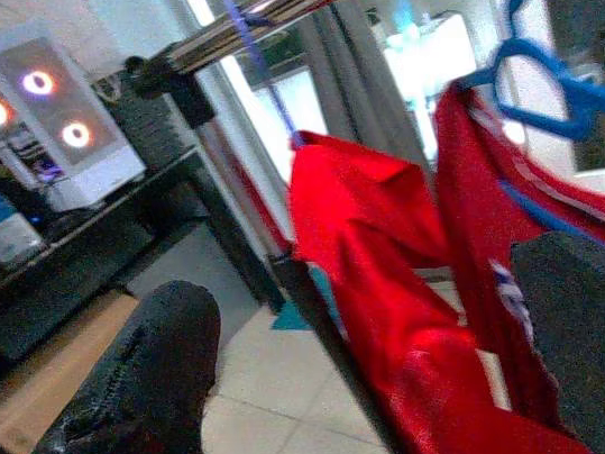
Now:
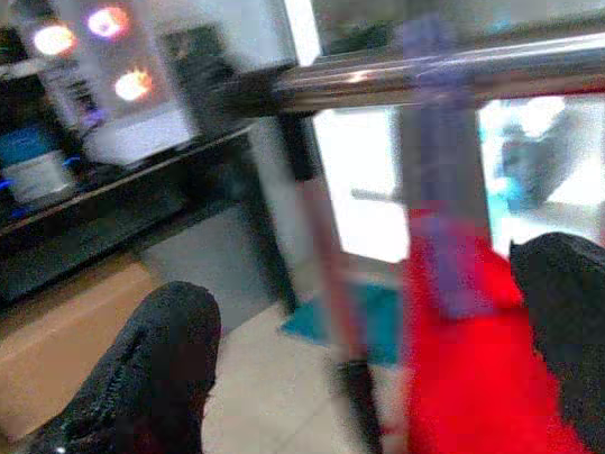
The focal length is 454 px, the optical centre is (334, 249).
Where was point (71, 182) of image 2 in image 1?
[44, 234]
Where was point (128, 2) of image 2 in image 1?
[56, 59]
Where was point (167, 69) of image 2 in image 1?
[107, 109]
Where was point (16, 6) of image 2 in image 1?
out of view
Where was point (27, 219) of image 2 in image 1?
[12, 274]
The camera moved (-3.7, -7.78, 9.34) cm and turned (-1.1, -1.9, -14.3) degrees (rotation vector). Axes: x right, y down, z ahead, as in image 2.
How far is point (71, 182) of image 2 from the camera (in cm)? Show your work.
Match in image 1: (44, 234)
Lens distortion: small
Corrected for the turn = (44, 234) rotated by (1.1, 1.9, 14.3) degrees = (77, 158)
Parallax in y = 158 − 182 = -24 px
Pixels from centre = 158 − 249 = -91 px
Depth = (focal length × move down − pixels from centre × move ahead) ÷ parallax = (454 × (-7.78) − (-91) × 9.34) ÷ (-24) = (-3532.12 − (-849.94)) ÷ (-24) = -2682.18 ÷ (-24) = 111.8 cm
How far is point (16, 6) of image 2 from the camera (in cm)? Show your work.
Match in image 1: out of view, so can't triangulate
Estimated depth ≈ 109.9 cm
